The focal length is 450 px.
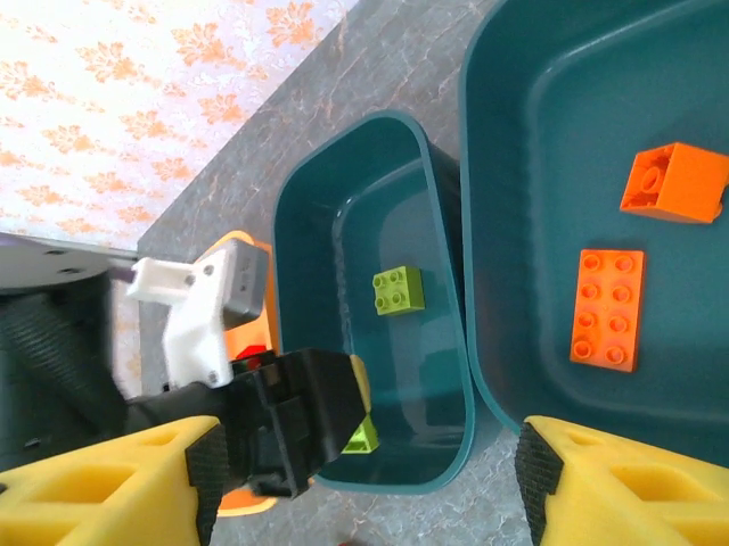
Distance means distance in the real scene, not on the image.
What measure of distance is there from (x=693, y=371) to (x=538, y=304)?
8.3cm

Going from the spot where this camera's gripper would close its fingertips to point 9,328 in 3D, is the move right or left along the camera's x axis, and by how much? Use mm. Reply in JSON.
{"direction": "left", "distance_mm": 102}

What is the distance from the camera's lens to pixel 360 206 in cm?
39.4

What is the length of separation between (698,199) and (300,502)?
0.390 metres

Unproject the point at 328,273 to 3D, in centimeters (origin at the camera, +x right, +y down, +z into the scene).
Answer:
(-3.6, 0.4, 39.7)

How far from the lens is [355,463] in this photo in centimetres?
31.8

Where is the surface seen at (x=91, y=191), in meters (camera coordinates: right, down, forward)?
(-0.399, -0.112, 0.635)

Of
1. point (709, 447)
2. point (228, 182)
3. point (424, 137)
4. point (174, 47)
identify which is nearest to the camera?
point (709, 447)

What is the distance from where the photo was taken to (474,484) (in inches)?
11.60

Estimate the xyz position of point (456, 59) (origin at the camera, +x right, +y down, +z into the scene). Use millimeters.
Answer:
(67, -163, 344)

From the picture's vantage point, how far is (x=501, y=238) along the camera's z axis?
0.258 m

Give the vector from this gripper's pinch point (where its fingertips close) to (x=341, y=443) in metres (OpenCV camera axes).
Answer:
(-0.015, 0.053, 0.132)

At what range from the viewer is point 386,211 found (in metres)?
0.373

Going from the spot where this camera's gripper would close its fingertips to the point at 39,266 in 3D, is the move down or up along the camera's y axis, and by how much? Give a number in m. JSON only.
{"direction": "up", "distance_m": 0.036}

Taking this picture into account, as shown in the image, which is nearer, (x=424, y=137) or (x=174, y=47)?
(x=424, y=137)

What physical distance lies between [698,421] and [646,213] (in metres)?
0.106

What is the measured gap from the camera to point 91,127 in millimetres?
523

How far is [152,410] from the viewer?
0.183 meters

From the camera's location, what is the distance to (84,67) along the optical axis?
446 mm

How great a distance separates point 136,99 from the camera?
49.5 centimetres

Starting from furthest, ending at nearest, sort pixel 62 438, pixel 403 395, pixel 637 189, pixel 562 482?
pixel 403 395
pixel 637 189
pixel 62 438
pixel 562 482

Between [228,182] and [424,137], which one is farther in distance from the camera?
[228,182]

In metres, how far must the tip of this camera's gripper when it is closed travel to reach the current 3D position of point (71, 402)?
0.109

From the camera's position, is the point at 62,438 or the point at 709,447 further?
the point at 709,447

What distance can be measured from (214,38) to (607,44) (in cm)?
36.2

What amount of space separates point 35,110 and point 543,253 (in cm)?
54.4

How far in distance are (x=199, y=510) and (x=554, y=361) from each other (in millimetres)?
229
